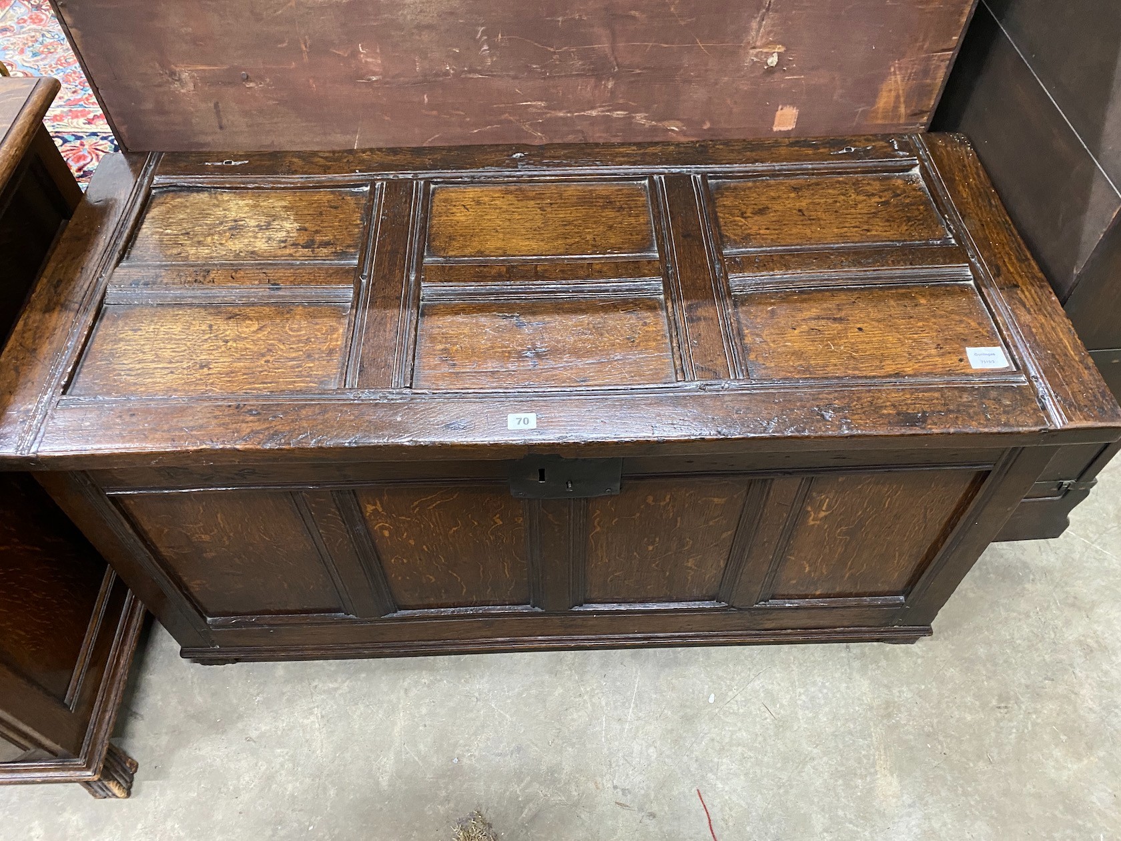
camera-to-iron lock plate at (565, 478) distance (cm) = 114.6
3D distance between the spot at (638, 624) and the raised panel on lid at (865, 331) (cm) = 58.1
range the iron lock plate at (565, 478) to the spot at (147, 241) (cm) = 63.3
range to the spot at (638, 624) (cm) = 145.2
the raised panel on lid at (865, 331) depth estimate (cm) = 114.5
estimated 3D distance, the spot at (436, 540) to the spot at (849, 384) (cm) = 57.5
